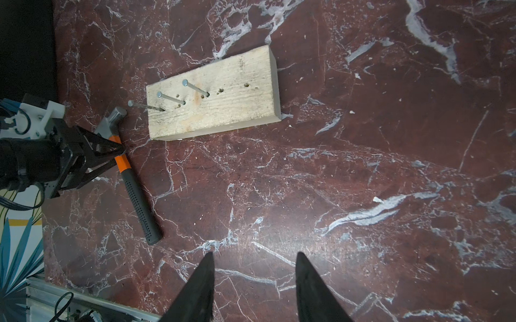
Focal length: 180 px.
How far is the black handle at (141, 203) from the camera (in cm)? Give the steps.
Real span ~ 13.7 cm
Edges: (127, 168), (156, 242)
Span in the image = sqrt((156 - 127)**2 + (242 - 168)**2) = 79 px
Depth = focal length * real span / span in the image = 180 * 13.7 / 79 = 31.2 cm
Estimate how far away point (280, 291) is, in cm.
25.3
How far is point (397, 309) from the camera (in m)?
0.206
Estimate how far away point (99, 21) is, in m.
0.385
